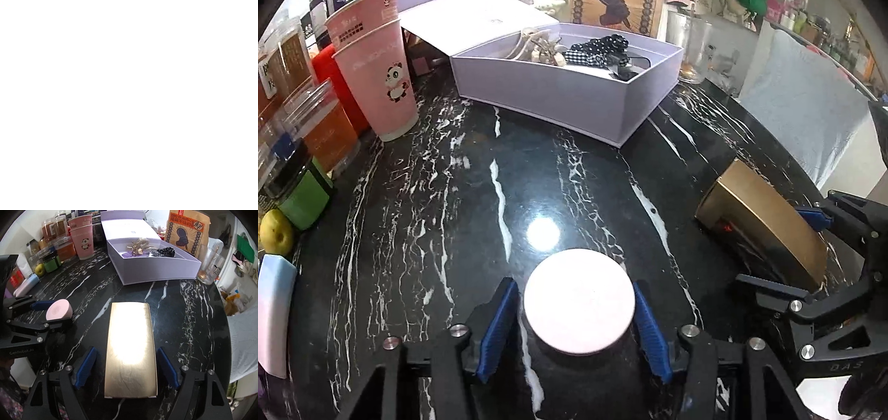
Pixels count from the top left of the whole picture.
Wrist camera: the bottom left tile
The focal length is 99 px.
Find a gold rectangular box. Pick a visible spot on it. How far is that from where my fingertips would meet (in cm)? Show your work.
Where the fingertips would meet: pixel (127, 347), depth ≈ 12.9 cm
Gold rectangular box: pixel (130, 349), depth ≈ 9.7 cm
Forward = object depth − fingertip depth = 9.7 − 12.9 = -3.2 cm
Right of the fingertips ≈ 0.3 cm
Down from the fingertips ≈ -0.8 cm
Distance = √(forward² + right² + down²) = √((-3.2)² + 0.3² + (-0.8)²) = 3.3 cm
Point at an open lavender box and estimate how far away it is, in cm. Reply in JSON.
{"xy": [155, 270], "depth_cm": 18.0}
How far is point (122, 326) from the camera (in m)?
0.110
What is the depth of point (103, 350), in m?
0.123
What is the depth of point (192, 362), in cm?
10.9
